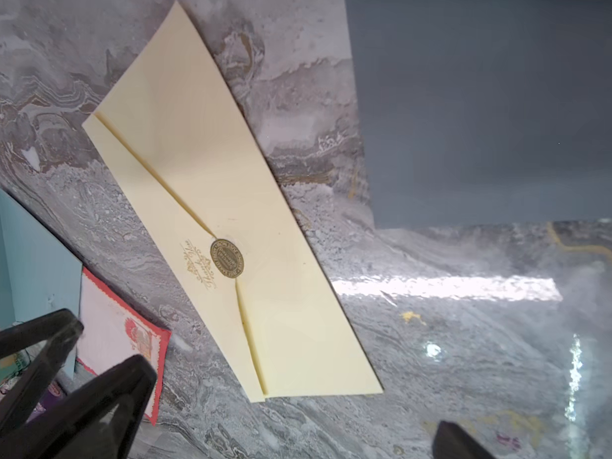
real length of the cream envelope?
Approximately 221 mm.
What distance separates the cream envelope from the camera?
Approximately 191 mm.
